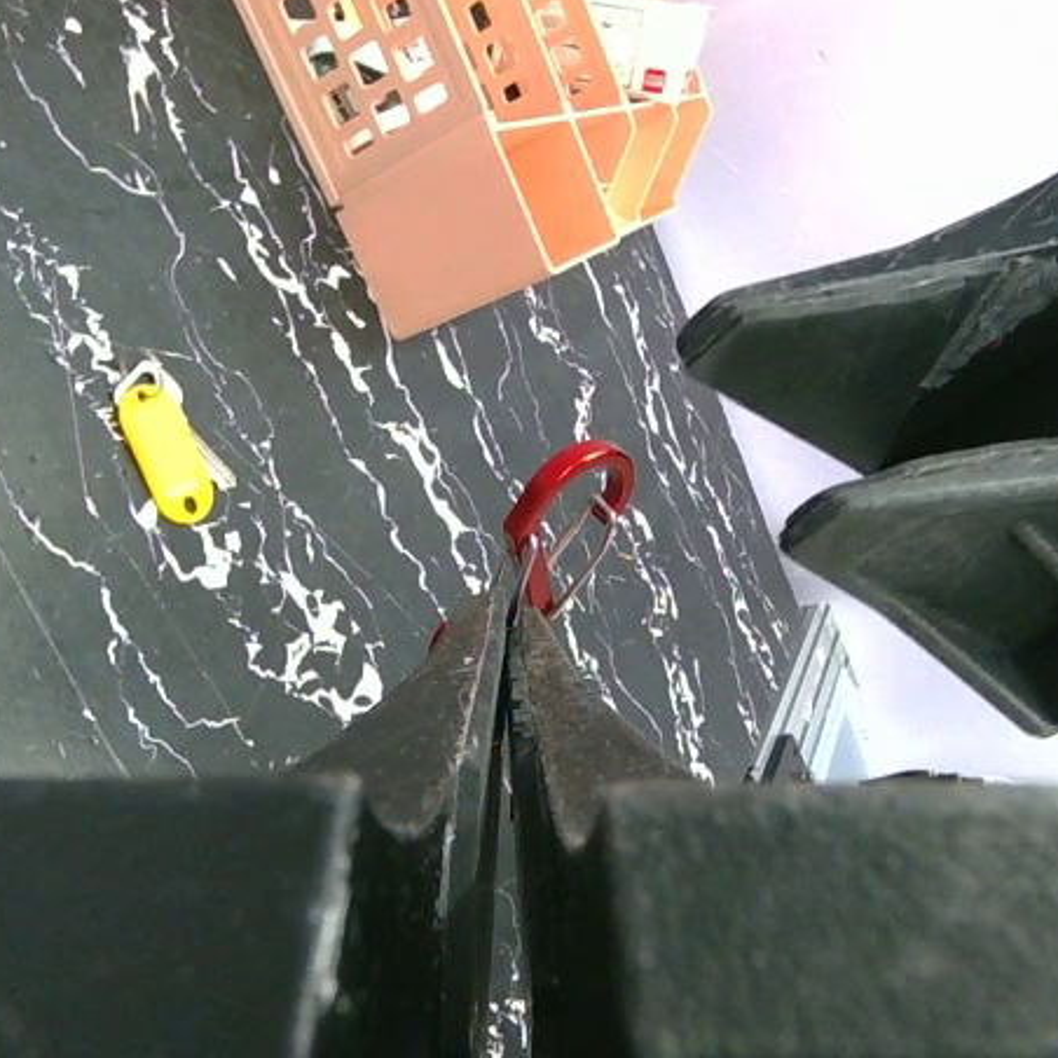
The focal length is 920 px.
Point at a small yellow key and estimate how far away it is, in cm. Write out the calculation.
Pixel: (148, 403)
Edge pixels: (133, 373), (195, 522)
Size in the image = sqrt((195 - 133)**2 + (522 - 373)**2) = 161 px
Actual size ~ 5.4 cm
Distance = focal length * actual size / size in the image = 920 * 5.4 / 161 = 30.9 cm
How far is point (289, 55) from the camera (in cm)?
39.0
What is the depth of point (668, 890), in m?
0.03
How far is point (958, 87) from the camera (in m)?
0.64
